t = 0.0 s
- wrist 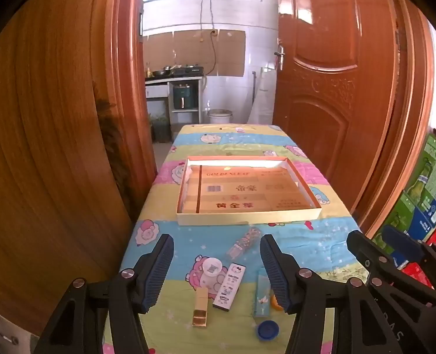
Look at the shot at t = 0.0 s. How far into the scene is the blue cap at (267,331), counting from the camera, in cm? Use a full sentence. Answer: Measured from the camera, the blue cap at (267,331) is 16.5 centimetres away.
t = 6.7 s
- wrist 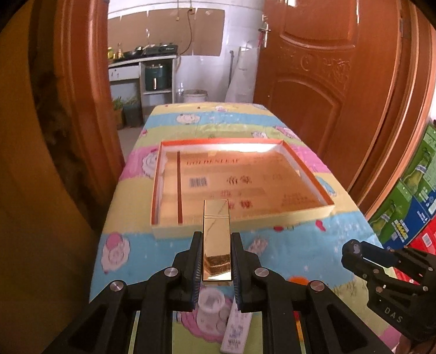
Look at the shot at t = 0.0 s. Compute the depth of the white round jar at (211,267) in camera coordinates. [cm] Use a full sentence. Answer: The white round jar at (211,267) is at a depth of 26.0 centimetres.
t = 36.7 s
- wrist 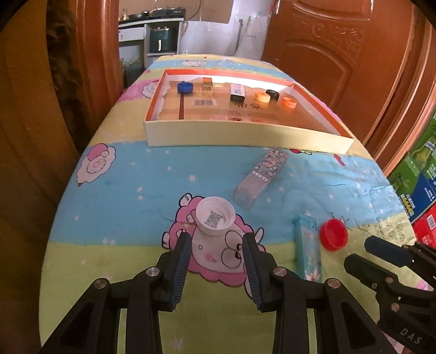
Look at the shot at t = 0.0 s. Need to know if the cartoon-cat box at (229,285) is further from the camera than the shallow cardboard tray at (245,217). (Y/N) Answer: N.
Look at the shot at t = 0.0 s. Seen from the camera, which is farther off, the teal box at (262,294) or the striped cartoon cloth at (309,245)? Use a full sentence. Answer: Between the teal box at (262,294) and the striped cartoon cloth at (309,245), the one lying at greater depth is the striped cartoon cloth.
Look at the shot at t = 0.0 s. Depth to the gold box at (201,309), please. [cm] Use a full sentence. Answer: From the lens, the gold box at (201,309) is about 19.9 centimetres away.
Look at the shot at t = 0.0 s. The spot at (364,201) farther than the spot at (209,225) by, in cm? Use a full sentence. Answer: How much farther the spot at (364,201) is than the spot at (209,225) from the camera: 27.2 centimetres.
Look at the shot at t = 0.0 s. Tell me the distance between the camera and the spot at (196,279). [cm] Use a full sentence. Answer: Measured from the camera, the spot at (196,279) is 24.4 centimetres away.
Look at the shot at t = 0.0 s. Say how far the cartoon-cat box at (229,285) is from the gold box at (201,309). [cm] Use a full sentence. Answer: A string stretched from the cartoon-cat box at (229,285) to the gold box at (201,309) would measure 5.5 centimetres.
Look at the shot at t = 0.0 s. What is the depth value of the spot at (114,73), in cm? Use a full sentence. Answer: The spot at (114,73) lies at roughly 25.5 centimetres from the camera.
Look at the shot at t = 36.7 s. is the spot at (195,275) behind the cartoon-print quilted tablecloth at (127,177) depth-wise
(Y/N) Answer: N.
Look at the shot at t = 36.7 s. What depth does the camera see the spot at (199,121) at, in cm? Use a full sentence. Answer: The spot at (199,121) appears at a camera distance of 17.7 centimetres.
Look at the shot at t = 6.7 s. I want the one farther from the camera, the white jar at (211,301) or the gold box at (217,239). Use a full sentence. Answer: As for the white jar at (211,301) and the gold box at (217,239), the farther away is the white jar.
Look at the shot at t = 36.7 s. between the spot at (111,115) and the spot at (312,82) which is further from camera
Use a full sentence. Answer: Comparing the spot at (111,115) with the spot at (312,82), the object at greater depth is the spot at (312,82).
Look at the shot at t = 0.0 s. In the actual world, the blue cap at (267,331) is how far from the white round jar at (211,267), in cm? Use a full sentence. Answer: Measured point to point, the blue cap at (267,331) and the white round jar at (211,267) are 13.5 centimetres apart.
